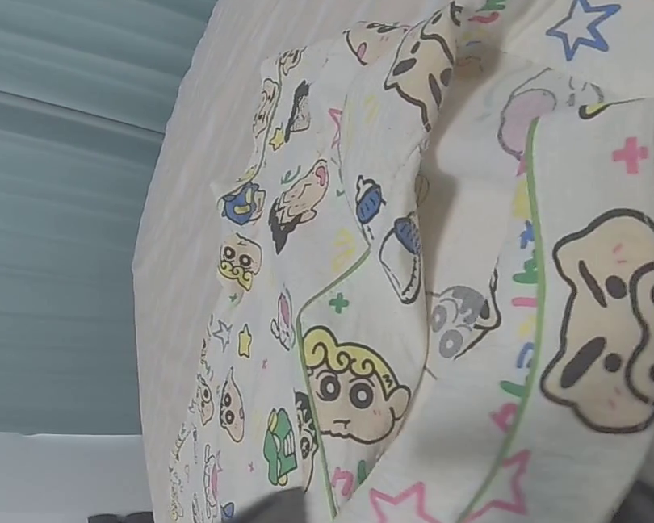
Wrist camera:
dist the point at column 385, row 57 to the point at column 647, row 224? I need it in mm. The distance of the point at column 385, row 57 from the point at column 647, row 224 is about 125 mm.
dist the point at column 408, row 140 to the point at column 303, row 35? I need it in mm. The distance of the point at column 408, row 140 from the point at column 303, row 35 is about 264 mm.
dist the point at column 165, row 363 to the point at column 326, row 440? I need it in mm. The distance of the point at column 165, row 363 from the point at column 326, row 440 is about 535 mm.
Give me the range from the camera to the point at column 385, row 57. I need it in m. The point at column 385, row 57 has a depth from the camera of 0.160 m.
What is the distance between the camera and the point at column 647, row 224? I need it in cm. The distance between the lens and the point at column 647, row 224 is 6.8 cm.
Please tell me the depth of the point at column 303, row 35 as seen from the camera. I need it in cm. Measured from the camera, the point at column 303, row 35 is 34.5 cm away.
